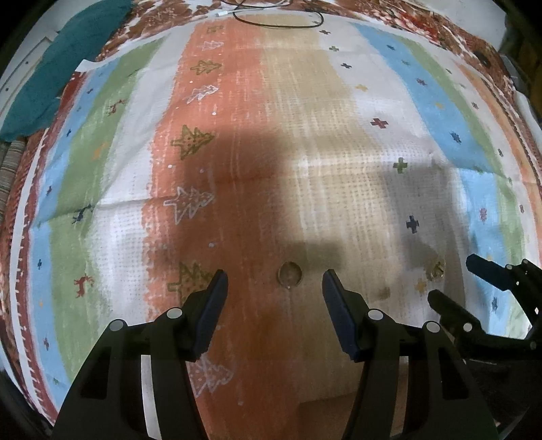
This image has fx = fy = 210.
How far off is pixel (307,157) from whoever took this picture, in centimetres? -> 16.7
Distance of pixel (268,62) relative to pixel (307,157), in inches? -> 6.2
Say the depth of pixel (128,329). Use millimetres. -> 62
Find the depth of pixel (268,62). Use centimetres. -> 20.5
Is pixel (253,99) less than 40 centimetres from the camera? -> yes
